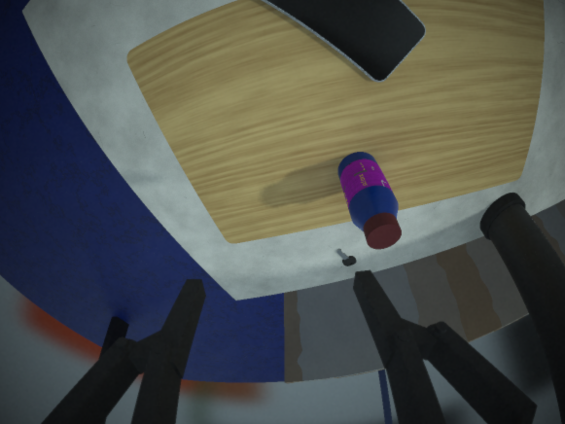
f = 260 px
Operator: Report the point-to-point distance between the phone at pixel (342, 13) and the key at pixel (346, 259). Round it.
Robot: 31 cm
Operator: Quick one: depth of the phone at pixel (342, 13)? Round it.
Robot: 15 cm
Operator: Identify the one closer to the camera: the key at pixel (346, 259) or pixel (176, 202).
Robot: pixel (176, 202)
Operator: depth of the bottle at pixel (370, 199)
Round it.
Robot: 20 cm
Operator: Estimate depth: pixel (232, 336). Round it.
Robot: 224 cm
